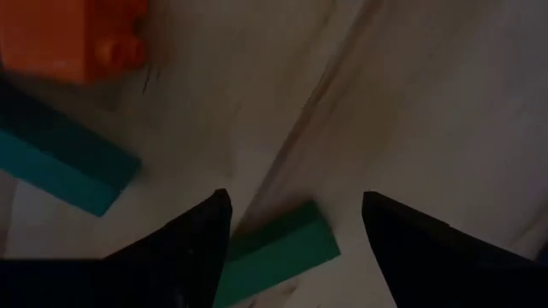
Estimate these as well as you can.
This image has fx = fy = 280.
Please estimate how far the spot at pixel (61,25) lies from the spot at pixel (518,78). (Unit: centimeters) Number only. 15.8
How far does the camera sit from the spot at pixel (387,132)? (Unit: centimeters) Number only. 11.8
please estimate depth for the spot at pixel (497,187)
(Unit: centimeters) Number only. 13.4
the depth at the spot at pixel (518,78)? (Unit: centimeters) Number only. 11.2
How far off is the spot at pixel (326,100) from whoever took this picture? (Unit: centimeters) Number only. 11.1
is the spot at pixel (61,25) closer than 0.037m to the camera No
